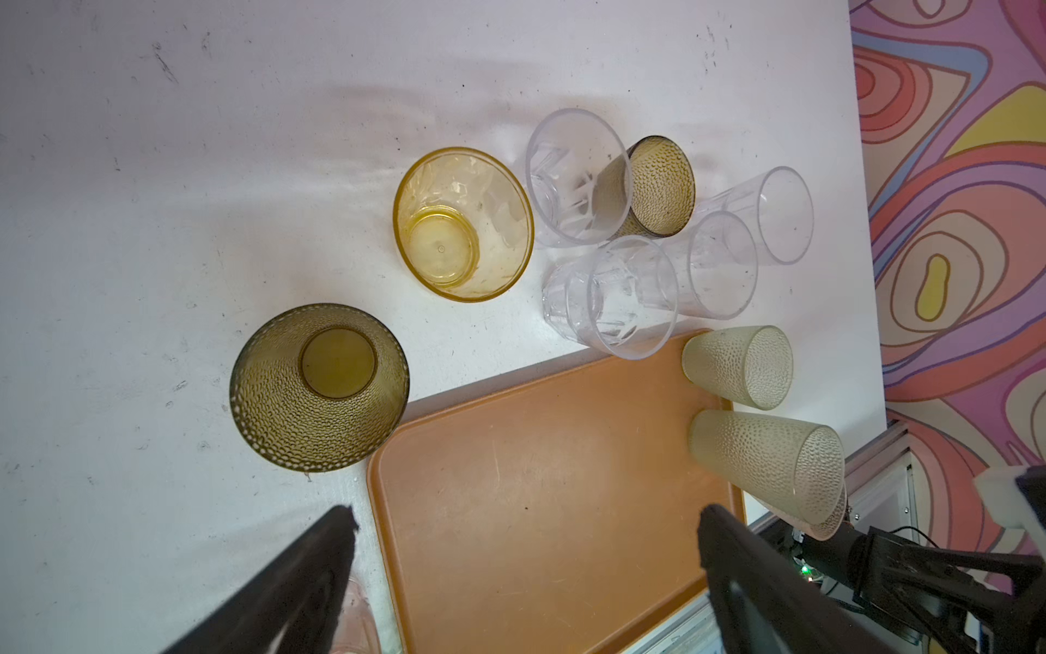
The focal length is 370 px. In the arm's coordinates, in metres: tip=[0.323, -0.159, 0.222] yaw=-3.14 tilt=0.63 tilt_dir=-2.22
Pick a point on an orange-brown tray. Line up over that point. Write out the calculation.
Orange-brown tray: at (539, 494)
Where the gripper would land: (411, 396)
Error right in the image: about 0.111 m
Error up in the image: about -0.089 m
Image right, in the arm's axes = (cos(yaw), sin(yaw)) = (cos(-3.14), sin(-3.14)) = (-1.000, -0.002)
Image up, in the arm's axes = (-sin(yaw), cos(yaw)) = (0.002, -1.000)
Move = error right * image right + error up * image up = 0.111 * (-1.000, -0.002) + (-0.089) * (0.002, -1.000) = (-0.111, 0.089) m
Goal = tip + move = (0.323, -0.159) + (-0.111, 0.089) = (0.212, -0.070) m
Length of the move = sqrt((-0.111)^2 + 0.089^2) = 0.142 m
Lined up before moving (within 0.02 m)? 0.142 >= 0.02, so no
